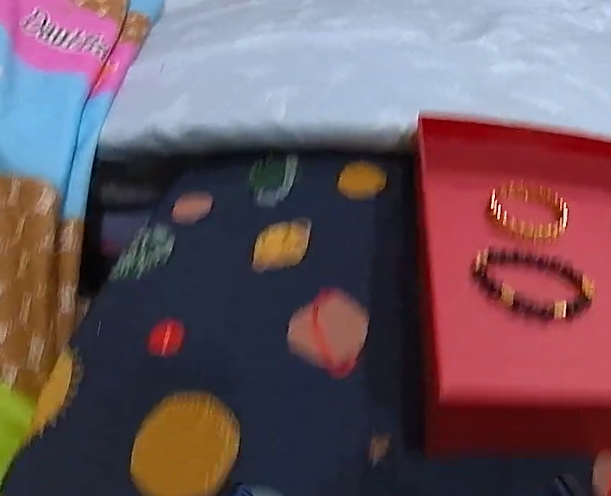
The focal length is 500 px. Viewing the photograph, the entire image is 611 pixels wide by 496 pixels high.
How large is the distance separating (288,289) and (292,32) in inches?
15.15

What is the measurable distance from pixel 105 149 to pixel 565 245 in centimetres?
35.8

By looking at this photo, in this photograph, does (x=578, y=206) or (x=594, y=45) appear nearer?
(x=578, y=206)

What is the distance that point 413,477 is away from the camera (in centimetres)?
18.4

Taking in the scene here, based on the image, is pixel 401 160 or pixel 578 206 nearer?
pixel 578 206

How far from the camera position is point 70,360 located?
0.253 m

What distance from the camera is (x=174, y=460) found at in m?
0.200

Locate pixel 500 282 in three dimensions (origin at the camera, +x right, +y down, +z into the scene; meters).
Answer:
(0.112, 0.018, 0.269)

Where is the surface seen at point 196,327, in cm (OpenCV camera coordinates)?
(-6.0, 4.1, 26.4)

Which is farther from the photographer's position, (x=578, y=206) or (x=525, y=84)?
(x=525, y=84)

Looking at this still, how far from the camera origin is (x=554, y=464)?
7.07 inches

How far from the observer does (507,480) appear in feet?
0.583

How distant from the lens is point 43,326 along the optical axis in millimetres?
289

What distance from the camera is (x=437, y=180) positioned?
356 mm

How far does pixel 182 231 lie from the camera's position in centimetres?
33.5

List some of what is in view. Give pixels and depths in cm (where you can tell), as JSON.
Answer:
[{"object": "gold bangle", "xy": [527, 212]}, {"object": "black bead bracelet", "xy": [531, 288]}, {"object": "navy planet-print cloth", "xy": [252, 439], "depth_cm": 20.6}]

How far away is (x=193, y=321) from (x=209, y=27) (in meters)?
0.468

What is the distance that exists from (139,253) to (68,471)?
155 millimetres
